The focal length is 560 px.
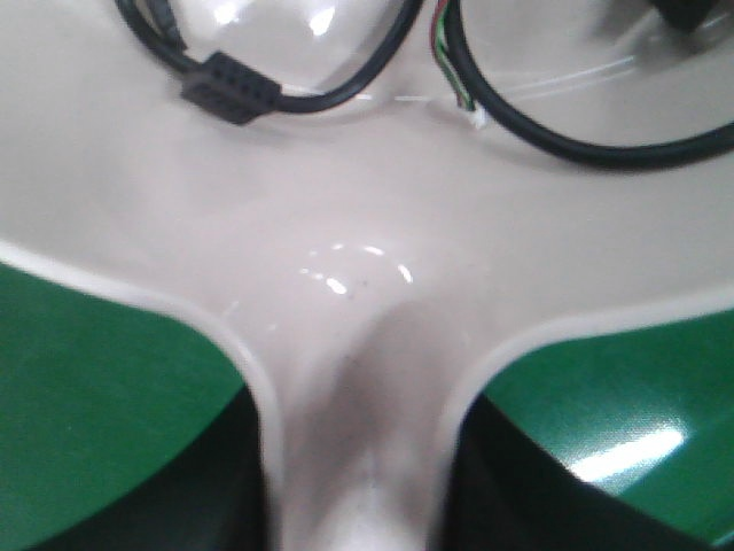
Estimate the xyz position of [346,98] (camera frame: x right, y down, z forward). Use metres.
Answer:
(-0.001, -0.039, 0.143)

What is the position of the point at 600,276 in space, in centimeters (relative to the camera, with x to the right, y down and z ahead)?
(4.0, 0.4, 9.1)

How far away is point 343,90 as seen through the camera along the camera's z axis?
14.3 cm

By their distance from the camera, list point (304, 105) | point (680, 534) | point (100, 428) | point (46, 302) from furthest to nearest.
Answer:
1. point (100, 428)
2. point (46, 302)
3. point (304, 105)
4. point (680, 534)

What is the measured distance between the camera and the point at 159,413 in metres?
0.19

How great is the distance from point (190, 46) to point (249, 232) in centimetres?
5.1

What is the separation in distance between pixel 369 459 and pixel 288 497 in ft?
0.05

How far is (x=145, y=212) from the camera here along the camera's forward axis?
0.335 feet

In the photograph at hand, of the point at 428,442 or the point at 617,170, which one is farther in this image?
the point at 617,170

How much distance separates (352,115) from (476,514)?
10.6 cm

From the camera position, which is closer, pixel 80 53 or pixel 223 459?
pixel 223 459

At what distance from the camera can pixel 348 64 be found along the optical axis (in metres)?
0.15

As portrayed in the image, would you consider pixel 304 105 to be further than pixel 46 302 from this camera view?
No

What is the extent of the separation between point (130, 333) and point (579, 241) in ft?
0.44

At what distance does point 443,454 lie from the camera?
0.283 ft

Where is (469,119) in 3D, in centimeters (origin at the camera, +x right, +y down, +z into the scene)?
(3.0, -3.4, 14.5)

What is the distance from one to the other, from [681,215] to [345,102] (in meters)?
0.08

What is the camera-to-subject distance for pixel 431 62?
14.3 cm

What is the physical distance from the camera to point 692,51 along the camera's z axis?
130mm

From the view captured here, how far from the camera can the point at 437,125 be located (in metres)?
0.15

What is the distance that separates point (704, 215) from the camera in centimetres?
10.2

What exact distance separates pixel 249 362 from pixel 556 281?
0.168ft

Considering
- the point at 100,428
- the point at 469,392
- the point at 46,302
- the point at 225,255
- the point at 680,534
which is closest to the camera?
the point at 680,534
